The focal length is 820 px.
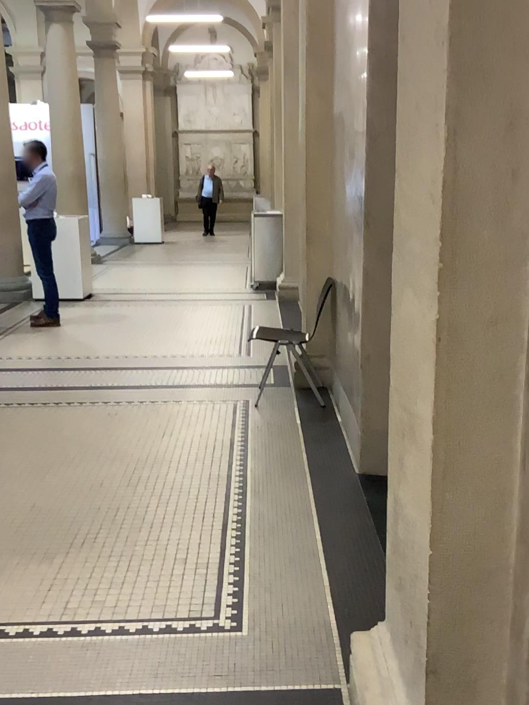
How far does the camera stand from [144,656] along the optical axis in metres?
2.62

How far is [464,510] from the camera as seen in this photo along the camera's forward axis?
5.48 ft

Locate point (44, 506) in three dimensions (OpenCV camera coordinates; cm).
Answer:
(-102, 72, 385)

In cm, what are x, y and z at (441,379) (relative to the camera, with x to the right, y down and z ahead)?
(35, 5, 159)

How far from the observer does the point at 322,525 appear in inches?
140

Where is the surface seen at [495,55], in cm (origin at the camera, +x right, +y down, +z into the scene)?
(42, -54, 148)

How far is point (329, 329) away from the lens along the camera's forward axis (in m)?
4.81

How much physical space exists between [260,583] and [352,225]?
6.58ft

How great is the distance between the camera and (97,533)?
3.54 metres

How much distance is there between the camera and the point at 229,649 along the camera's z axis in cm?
265

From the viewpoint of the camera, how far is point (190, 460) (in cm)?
437

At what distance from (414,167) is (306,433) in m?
3.08

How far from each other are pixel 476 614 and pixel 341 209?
3101mm

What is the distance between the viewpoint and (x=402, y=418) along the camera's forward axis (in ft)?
6.26

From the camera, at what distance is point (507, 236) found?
1554 millimetres
